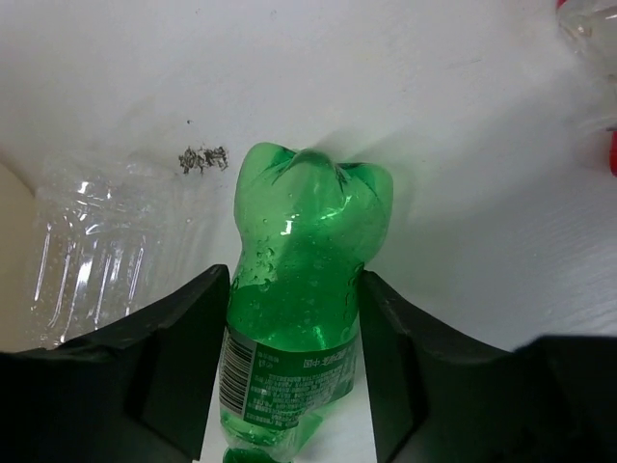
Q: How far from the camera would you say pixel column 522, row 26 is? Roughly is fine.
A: 6 in.
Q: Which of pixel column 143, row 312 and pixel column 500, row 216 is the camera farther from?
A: Pixel column 500, row 216.
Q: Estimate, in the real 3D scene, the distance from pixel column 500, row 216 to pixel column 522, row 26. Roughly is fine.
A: 3 in.
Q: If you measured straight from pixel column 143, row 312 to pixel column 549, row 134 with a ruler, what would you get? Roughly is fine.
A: 6 in.
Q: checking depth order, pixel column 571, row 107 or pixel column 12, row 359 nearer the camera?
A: Pixel column 12, row 359.
